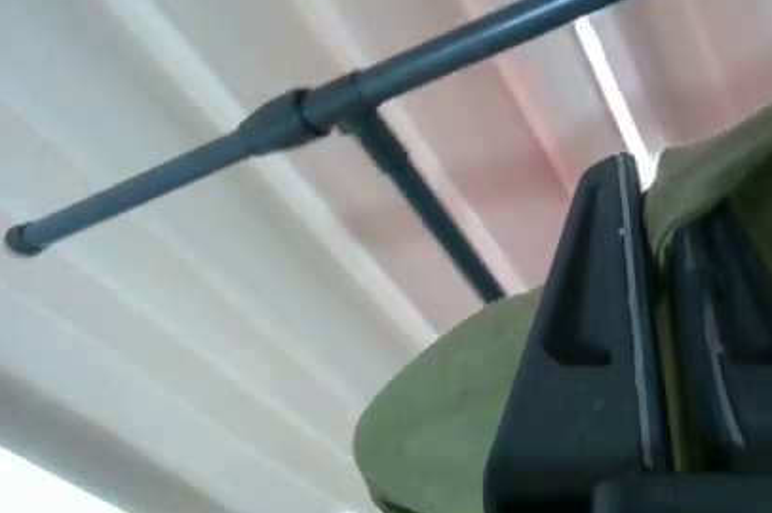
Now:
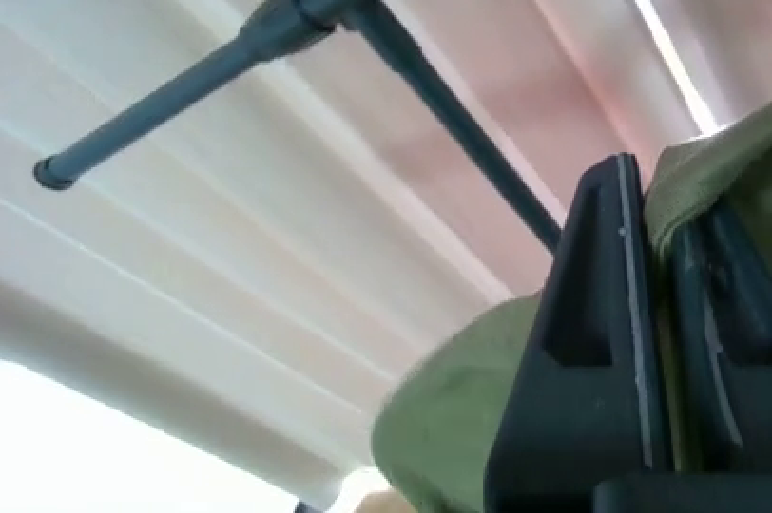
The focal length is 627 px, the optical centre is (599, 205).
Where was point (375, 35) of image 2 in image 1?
[366, 139]
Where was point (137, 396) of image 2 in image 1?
[52, 452]
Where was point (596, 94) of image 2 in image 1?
[562, 176]
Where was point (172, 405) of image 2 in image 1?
[89, 463]
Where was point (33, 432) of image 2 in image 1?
out of view
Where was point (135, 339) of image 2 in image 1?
[60, 391]
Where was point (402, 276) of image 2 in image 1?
[355, 339]
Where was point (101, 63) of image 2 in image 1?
[70, 116]
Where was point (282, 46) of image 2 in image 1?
[278, 144]
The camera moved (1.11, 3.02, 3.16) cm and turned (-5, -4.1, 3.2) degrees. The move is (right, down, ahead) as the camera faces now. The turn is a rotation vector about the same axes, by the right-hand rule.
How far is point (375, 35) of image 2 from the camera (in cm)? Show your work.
In image 1: (366, 139)
Lens distortion: small
Corrected for the turn = (366, 139) rotated by (5, 4.1, -3.2) degrees = (409, 97)
Disparity in y = 97 − 35 = 62 px
Pixels from centre = 97 − 205 = -108 px
Depth = (focal length × move down − pixels from centre × move ahead) / disparity = (627 × 3.02 − (-108) × 3.16) / 62 = (1893.54 − (-341.28)) / 62 = 2234.82 / 62 = 36.0 cm
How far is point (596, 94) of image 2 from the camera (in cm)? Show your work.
In image 1: (562, 176)
Lens distortion: small
Corrected for the turn = (562, 176) rotated by (5, 4.1, -3.2) degrees = (604, 122)
Disparity in y = 122 − 94 = 28 px
Pixels from centre = 122 − 205 = -83 px
Depth = (focal length × move down − pixels from centre × move ahead) / disparity = (627 × 3.02 − (-83) × 3.16) / 28 = (1893.54 − (-262.28)) / 28 = 2155.82 / 28 = 77.0 cm
